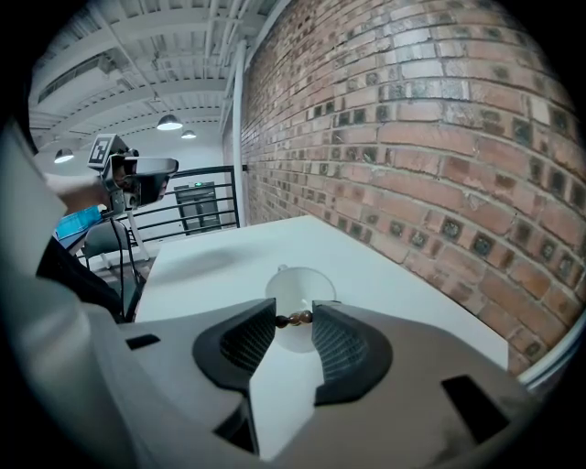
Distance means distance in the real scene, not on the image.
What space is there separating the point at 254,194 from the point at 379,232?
143.8 cm

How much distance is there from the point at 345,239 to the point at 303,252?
0.170m

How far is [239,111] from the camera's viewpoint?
3.722ft

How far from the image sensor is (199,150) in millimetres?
3541

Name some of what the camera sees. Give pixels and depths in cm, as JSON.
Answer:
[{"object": "thin brown spoon", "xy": [295, 319], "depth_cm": 10.6}]

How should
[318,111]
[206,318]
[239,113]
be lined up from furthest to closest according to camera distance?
[239,113], [318,111], [206,318]

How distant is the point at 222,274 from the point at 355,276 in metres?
0.306

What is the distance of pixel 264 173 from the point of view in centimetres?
111.9

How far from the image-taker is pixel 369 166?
0.351m

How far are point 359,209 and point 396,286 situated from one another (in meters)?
0.254

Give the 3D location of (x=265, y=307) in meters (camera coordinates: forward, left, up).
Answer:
(0.094, 0.021, -0.056)

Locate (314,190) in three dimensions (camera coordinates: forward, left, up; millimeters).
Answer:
(595, -94, 185)

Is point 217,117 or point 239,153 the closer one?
point 239,153

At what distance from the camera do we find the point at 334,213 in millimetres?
518

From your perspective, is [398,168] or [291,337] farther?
[398,168]

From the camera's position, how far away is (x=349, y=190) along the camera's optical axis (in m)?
0.436

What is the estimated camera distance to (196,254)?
344 millimetres

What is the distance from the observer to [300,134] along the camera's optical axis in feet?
1.923
